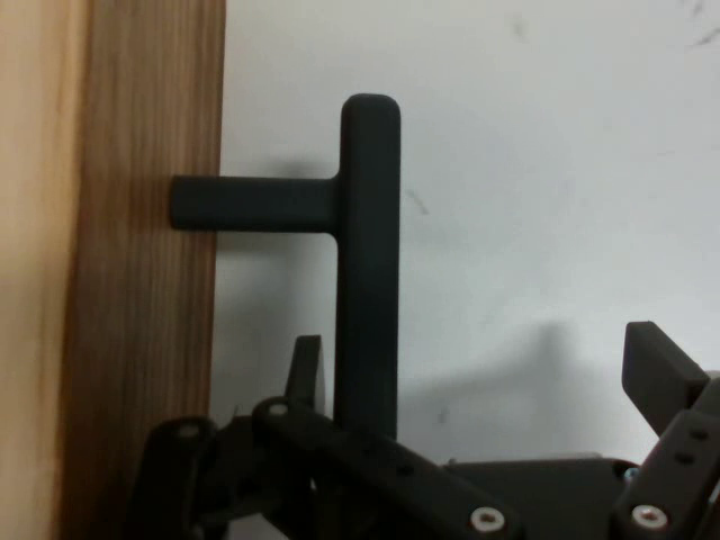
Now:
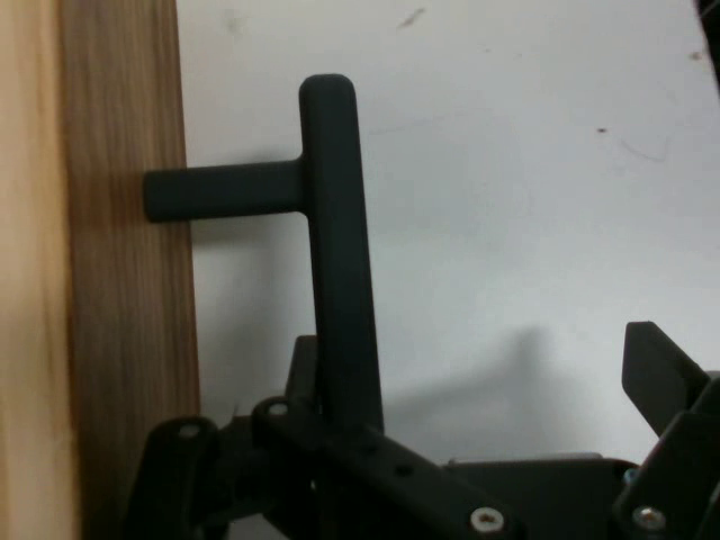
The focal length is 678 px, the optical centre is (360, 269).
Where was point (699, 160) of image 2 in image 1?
out of view
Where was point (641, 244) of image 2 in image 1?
out of view
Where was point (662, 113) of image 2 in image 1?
out of view
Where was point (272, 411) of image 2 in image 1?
on the gripper
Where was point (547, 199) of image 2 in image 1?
out of view
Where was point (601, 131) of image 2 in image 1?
out of view
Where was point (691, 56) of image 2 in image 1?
out of view
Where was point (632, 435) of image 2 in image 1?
out of view
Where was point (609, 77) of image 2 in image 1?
out of view
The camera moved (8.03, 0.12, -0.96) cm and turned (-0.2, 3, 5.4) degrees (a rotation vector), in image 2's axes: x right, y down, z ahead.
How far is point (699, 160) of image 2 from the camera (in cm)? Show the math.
Same point in image 1: out of view, so can't triangulate
Depth by eye ≈ 24.1 cm
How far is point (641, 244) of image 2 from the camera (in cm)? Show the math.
Same point in image 1: out of view, so can't triangulate
Depth by eye ≈ 23.7 cm
